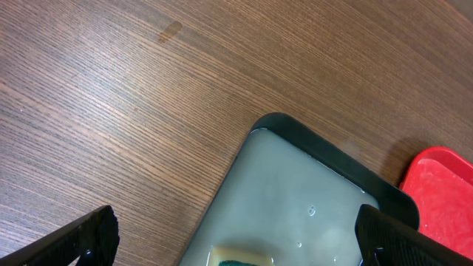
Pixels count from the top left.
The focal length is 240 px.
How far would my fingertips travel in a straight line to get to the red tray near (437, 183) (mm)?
Around 309 millimetres

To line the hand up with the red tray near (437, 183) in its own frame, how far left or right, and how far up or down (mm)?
242 millimetres to the right and 107 millimetres down

